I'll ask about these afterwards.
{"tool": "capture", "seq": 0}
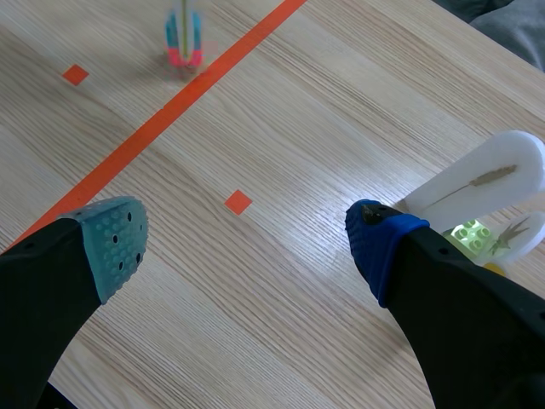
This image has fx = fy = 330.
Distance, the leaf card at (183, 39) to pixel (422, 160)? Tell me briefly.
The leaf card at (183, 39) and pixel (422, 160) are 284 millimeters apart.
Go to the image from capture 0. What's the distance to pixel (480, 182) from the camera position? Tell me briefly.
The distance from the camera to pixel (480, 182) is 250 millimeters.
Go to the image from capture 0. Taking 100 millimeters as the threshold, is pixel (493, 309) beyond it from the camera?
Nope
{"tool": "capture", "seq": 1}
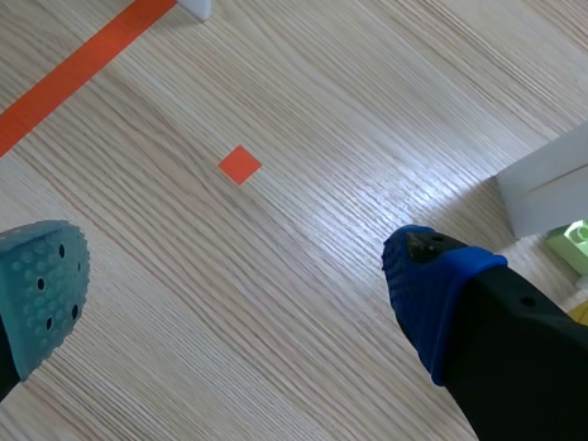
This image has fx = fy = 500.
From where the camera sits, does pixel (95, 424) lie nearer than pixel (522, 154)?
Yep
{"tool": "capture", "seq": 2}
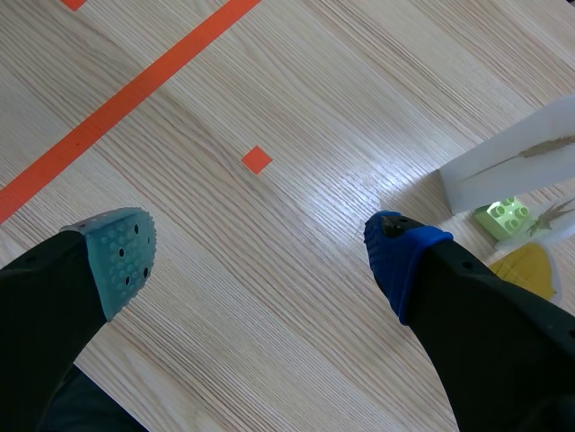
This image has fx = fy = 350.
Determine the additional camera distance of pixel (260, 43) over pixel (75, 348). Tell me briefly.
Relative to pixel (75, 348), pixel (260, 43) is further back by 245 millimeters.
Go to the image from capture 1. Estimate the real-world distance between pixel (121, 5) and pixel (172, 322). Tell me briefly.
The distance separating pixel (121, 5) and pixel (172, 322) is roughly 210 millimeters.
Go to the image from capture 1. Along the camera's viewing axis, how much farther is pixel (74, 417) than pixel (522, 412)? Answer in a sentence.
The camera's distance to pixel (74, 417) is greater than its distance to pixel (522, 412) by 183 millimeters.
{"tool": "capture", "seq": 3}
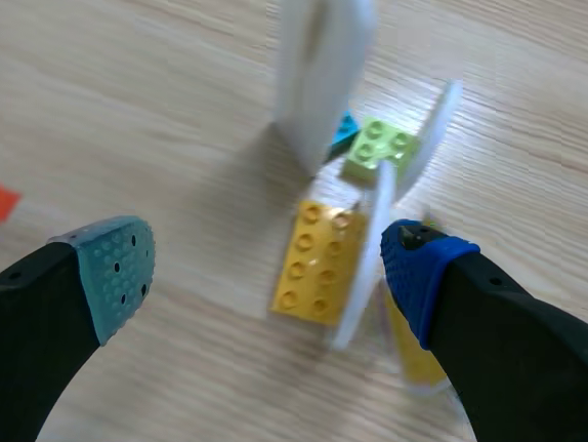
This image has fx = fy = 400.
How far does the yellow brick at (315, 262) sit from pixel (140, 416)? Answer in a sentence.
As the crow flies, pixel (140, 416) to the yellow brick at (315, 262) is 129 millimeters.
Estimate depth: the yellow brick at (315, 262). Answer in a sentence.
The distance between the lens and the yellow brick at (315, 262) is 228 millimeters.
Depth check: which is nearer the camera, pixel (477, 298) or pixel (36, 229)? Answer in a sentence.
Measured from the camera, the closer of pixel (477, 298) and pixel (36, 229) is pixel (477, 298).
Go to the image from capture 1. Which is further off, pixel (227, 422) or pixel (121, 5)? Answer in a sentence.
From the camera's viewpoint, the farther of pixel (227, 422) and pixel (121, 5) is pixel (121, 5).
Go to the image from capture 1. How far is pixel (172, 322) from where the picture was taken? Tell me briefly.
Pixel (172, 322) lies at roughly 284 millimeters from the camera.
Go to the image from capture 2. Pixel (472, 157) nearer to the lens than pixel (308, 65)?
Yep
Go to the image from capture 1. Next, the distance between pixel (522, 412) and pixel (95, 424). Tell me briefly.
Pixel (522, 412) and pixel (95, 424) are 249 millimeters apart.
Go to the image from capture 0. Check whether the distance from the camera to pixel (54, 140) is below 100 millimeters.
Nope
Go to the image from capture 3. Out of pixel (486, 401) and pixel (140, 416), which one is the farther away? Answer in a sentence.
Between pixel (486, 401) and pixel (140, 416), the greater distance from the camera belongs to pixel (140, 416).
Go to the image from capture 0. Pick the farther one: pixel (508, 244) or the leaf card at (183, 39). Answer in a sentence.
Of pixel (508, 244) and the leaf card at (183, 39), the camera is farther from the leaf card at (183, 39).
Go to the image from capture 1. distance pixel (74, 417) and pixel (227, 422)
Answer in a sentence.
Measured point to point, pixel (74, 417) and pixel (227, 422) are 84 millimeters apart.
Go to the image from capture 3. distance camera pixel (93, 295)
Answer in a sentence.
From where the picture was taken, pixel (93, 295) is about 103 millimeters away.
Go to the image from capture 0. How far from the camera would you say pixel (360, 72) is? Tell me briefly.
Pixel (360, 72) sits 398 millimeters from the camera.
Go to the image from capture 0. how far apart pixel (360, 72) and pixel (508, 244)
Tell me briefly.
The estimated distance from pixel (508, 244) to pixel (360, 72) is 245 millimeters.
